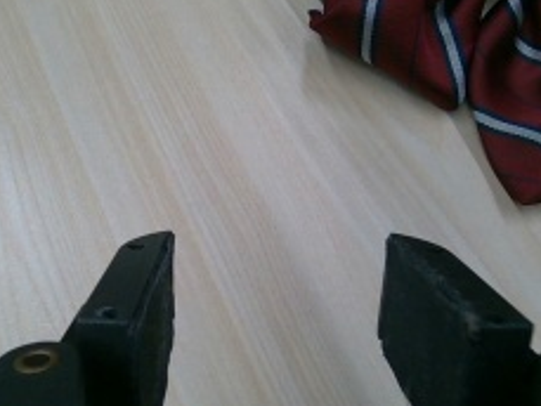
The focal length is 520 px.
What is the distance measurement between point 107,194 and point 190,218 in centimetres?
3.4

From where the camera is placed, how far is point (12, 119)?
0.684 ft

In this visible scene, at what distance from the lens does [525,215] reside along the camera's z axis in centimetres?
20.2

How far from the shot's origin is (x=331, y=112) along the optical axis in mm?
214

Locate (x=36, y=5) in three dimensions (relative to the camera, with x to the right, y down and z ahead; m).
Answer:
(-0.106, -0.090, 0.230)

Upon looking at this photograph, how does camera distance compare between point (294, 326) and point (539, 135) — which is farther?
point (539, 135)

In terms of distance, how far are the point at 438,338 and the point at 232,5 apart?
0.190 metres

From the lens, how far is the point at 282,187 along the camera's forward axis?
7.93 inches

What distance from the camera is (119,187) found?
0.653 feet

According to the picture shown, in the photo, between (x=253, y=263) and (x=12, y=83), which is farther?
(x=12, y=83)

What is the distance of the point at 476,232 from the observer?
0.199m

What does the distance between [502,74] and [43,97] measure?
0.186 metres

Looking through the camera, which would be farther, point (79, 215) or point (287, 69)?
point (287, 69)

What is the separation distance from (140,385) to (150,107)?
0.510 ft

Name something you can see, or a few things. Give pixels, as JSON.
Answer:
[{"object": "striped bow tie", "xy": [497, 46]}]

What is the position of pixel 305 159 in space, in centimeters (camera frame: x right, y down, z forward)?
(1.4, -1.7, 20.6)

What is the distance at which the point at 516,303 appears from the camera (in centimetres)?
18.9

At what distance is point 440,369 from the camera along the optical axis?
0.081 m
